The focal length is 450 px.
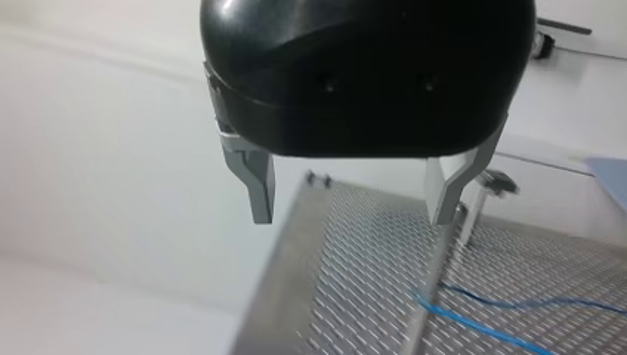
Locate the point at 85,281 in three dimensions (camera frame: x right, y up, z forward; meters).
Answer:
(-0.745, -0.288, 1.439)

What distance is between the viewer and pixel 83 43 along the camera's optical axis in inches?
49.28

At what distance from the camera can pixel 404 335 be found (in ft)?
1.356

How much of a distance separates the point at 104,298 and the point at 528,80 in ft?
4.708

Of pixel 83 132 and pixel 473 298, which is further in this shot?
pixel 83 132

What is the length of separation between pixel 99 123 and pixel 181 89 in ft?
0.885

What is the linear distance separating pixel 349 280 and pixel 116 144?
1052 millimetres

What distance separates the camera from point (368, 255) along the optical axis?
1.800ft

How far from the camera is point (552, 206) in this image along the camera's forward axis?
3.975ft

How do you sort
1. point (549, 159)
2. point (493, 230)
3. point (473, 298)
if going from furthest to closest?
point (549, 159)
point (493, 230)
point (473, 298)

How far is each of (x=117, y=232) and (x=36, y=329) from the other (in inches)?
13.29

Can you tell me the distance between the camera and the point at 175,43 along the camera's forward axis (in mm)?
1410

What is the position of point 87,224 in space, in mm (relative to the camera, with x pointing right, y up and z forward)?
(-719, -101, 1407)

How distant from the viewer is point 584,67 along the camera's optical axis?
1.292 m

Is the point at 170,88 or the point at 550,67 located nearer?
the point at 170,88

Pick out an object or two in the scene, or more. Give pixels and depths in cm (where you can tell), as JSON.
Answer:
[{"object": "pale blue sheet", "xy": [609, 173], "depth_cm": 113.0}, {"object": "perforated tabletop", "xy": [348, 303], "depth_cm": 44.1}, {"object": "upright post", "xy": [435, 286], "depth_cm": 31.1}, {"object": "blue cable", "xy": [479, 327]}]

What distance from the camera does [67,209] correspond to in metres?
1.396

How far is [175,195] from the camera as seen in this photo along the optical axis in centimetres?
134.1
